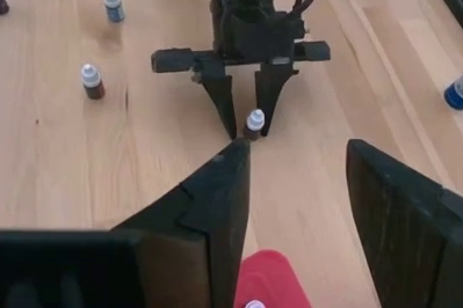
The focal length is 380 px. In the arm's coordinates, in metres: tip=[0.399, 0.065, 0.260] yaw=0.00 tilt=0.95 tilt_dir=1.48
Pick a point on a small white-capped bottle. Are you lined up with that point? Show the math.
Small white-capped bottle: pixel (114, 5)
Spot straight below the gripper: (234, 290)
Offset right in the image ≈ -0.157 m
Offset up in the image ≈ 0.289 m
Image right, in the arm's axes = (cos(yaw), sin(yaw)) = (cos(0.00), sin(0.00)) = (1.000, 0.000)
Image up, in the arm's axes = (-sin(yaw), cos(yaw)) = (0.000, 1.000)
Move = offset right * image right + offset up * image up = -0.157 * (1.000, 0.000) + 0.289 * (0.000, 1.000) = (-0.157, 0.289) m
Target = tip + move = (0.399, 0.065) + (-0.157, 0.289) = (0.242, 0.354) m
Length of the move = sqrt((-0.157)^2 + 0.289^2) = 0.329 m
Lined up (within 0.02 m)? 0.329 >= 0.02, so no
